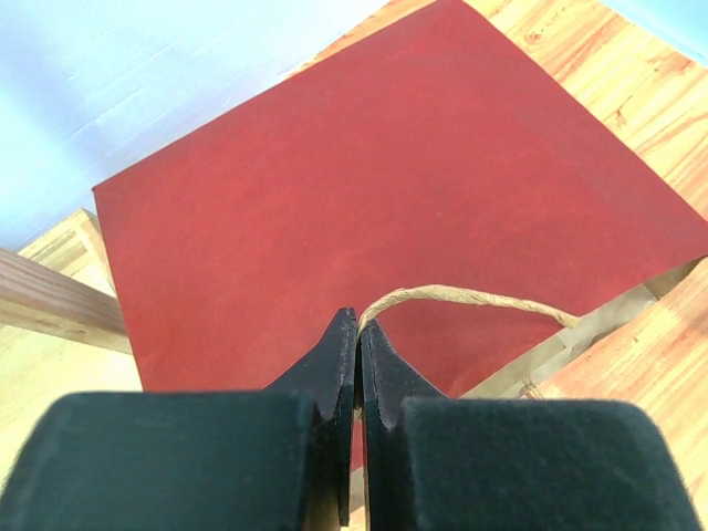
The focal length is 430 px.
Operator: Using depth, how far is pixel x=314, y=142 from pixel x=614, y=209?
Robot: 18.6 cm.
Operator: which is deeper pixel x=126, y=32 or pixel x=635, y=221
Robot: Pixel x=126, y=32.
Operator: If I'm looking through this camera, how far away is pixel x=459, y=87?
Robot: 28.8 cm.
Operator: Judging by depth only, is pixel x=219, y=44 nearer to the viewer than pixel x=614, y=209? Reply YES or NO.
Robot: NO.
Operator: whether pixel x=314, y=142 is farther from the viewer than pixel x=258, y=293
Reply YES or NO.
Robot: YES.
